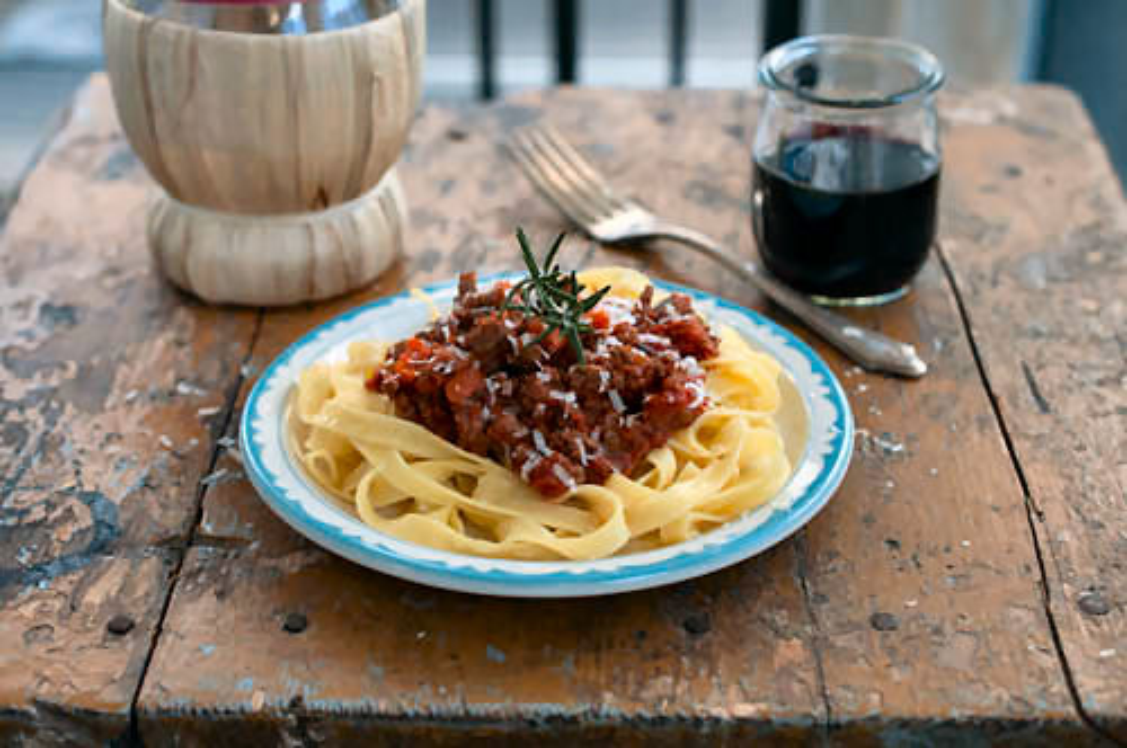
Q1. Distance of the meat sauce from the lens? Roughly is fine. Tell me briefly.
A1. It's about 65 centimetres away.

Q2. How far away from the viewer does the rosemary sprig sit? Roughly is fine. Tell me briefly.
A2. 67 centimetres or so.

Q3. Quick check: how far is the rosemary sprig at pixel (553, 296) from the drinking glass at pixel (848, 165)? Roughly is fine. Tell me briefly.
A3. I'd say 17 centimetres.

Q4. The drinking glass or the plate of pasta at pixel (546, 435), farther from camera? Tell me briefly.
A4. I think the drinking glass.

Q5. The spot at pixel (98, 433) is how far from the camera? Roughly is fine. Tell me briefly.
A5. Approximately 73 centimetres.

Q6. How far is the white plate at pixel (442, 568) from me, looking through this camera? Roughly is fine. Tell me briefly.
A6. 60 centimetres.

Q7. how far is the spot at pixel (280, 406) from the white plate at pixel (442, 568) in real life
Roughly is fine. Tell me briefly.
A7. Around 12 centimetres.

Q8. the depth at the spot at pixel (1022, 618)? Roughly is fine. Tell me briefly.
A8. Approximately 63 centimetres.

